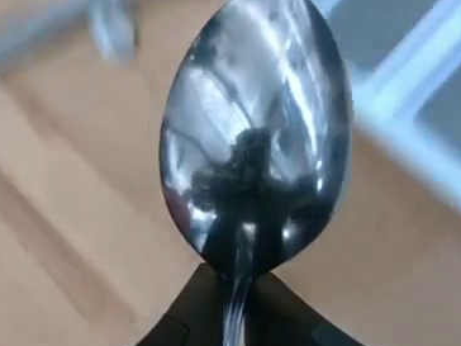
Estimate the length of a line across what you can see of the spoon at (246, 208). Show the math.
Real span ≈ 3.3 cm
Edges: (169, 208), (334, 208)
Apparent span = 334 - 169 = 165 px
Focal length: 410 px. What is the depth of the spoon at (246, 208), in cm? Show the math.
Distance from the camera = focal length * real span / apparent span = 410 * 3.3 / 165 = 8.2 cm
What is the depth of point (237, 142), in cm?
7.8
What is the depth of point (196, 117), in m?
0.08
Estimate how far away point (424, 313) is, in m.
0.19
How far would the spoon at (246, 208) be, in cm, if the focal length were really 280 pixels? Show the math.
Distance from the camera = focal length * real span / apparent span = 280 * 3.3 / 165 = 5.6 cm
